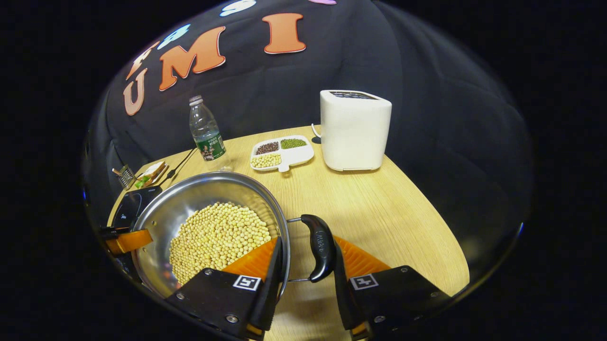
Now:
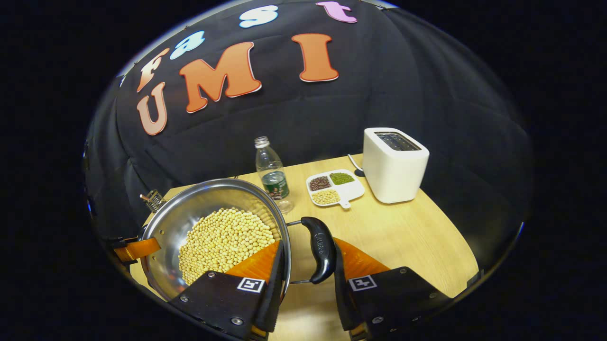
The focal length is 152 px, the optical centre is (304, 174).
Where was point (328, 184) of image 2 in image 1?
[275, 149]
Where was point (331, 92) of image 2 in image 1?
[296, 63]
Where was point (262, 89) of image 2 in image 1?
[226, 63]
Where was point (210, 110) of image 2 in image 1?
[179, 86]
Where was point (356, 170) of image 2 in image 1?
[315, 137]
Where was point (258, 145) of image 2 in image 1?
[191, 102]
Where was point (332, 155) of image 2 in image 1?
[294, 124]
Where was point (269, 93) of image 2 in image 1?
[232, 66]
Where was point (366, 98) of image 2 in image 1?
[336, 68]
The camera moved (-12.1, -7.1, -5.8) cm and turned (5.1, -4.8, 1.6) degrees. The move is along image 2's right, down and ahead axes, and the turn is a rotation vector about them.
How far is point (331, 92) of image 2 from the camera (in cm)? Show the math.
Match in image 1: (296, 63)
Lens distortion: too large to triangulate
Depth by eye ~ 54.2 cm
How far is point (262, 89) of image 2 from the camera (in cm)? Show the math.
Match in image 1: (226, 63)
Lens distortion: too large to triangulate
Depth by eye ~ 50.1 cm
